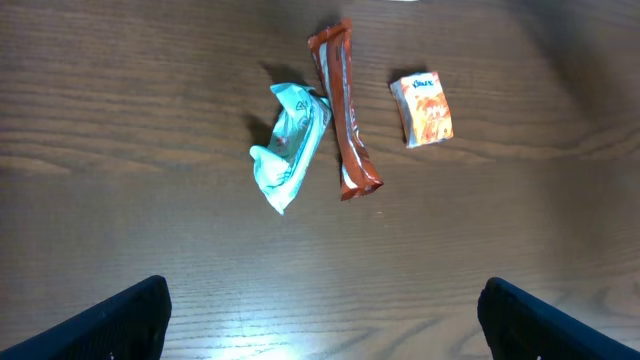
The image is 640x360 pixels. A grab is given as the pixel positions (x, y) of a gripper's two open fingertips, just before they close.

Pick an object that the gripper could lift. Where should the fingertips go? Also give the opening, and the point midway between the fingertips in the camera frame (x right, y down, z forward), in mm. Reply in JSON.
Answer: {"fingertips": [[408, 72], [427, 149]], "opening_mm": 89, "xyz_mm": [106, -78, 363]}

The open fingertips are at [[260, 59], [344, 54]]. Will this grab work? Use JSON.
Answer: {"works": false, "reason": "off_balance"}

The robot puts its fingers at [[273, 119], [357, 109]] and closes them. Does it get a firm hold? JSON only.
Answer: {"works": true}

